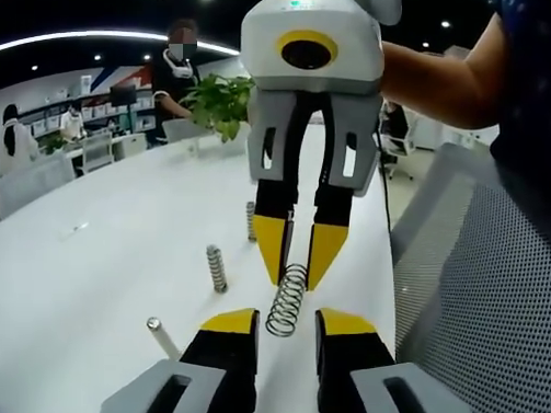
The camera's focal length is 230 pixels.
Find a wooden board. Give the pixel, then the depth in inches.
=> This photo doesn't show any wooden board.
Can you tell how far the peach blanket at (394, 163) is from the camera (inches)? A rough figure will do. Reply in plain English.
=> No peach blanket in view, so I can't say.
Which of the spot at pixel (317, 176) and the spot at pixel (230, 323) is at the front, depth-wise? Reply in plain English.
=> Closer: the spot at pixel (230, 323)
Which is nearest the camera out of the spring at (287, 298) and the spot at pixel (130, 211)? Reply in plain English.
=> The spring at (287, 298) is closest.
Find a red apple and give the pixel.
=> I don't see a red apple.
